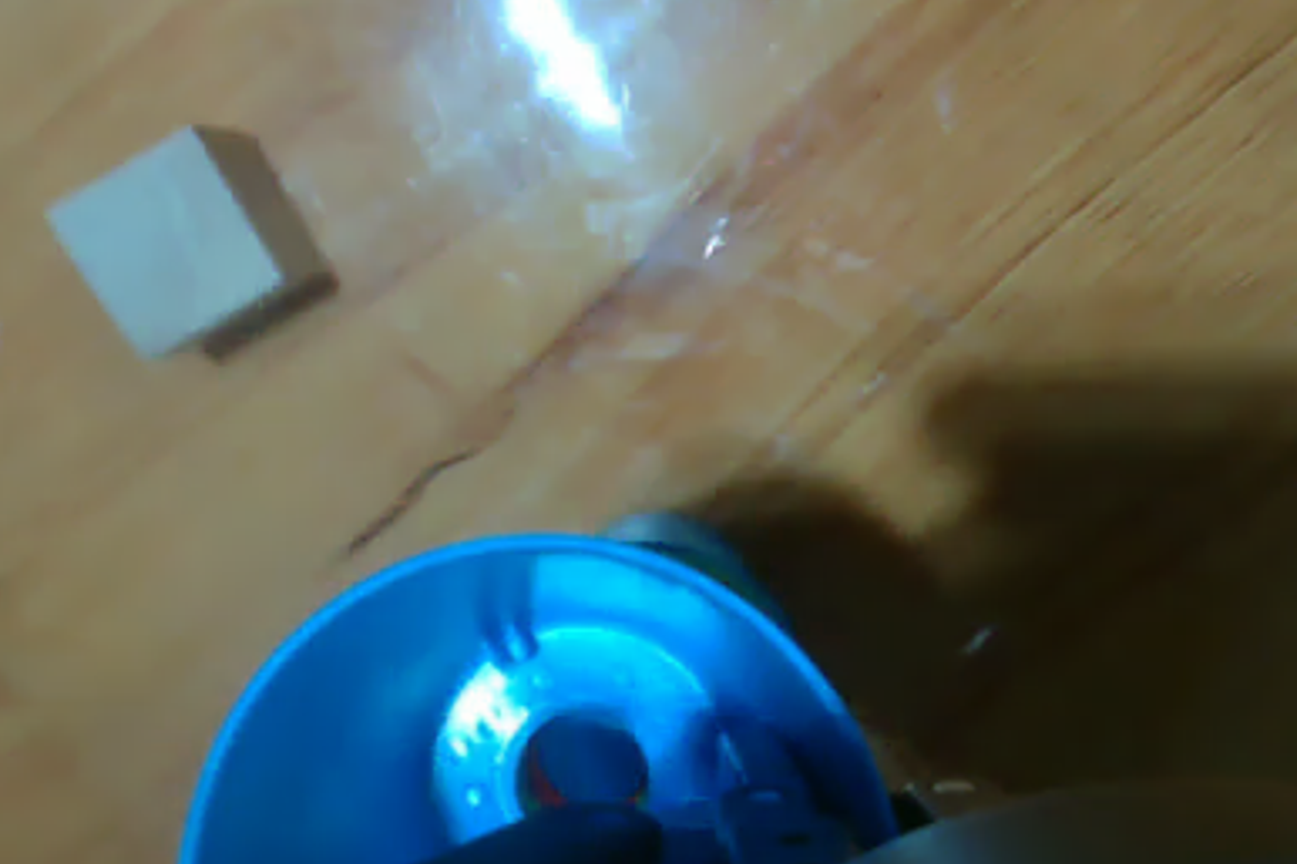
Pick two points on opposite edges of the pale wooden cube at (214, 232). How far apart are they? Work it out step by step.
True size ≈ 6.0 cm
Edges: (100, 301), (282, 192)
Apparent size = √((282 − 100)² + (301 − 192)²) = 212 px
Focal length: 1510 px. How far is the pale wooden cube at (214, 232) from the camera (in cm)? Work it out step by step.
Depth = focal length × true size ÷ apparent size = 1510 × 6.0 ÷ 212 = 42.7 cm
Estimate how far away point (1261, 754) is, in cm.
44.7
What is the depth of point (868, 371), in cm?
44.3
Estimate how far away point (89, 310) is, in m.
0.466
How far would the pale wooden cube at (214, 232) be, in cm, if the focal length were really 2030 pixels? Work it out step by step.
Depth = focal length × true size ÷ apparent size = 2030 × 6.0 ÷ 212 = 57.5 cm
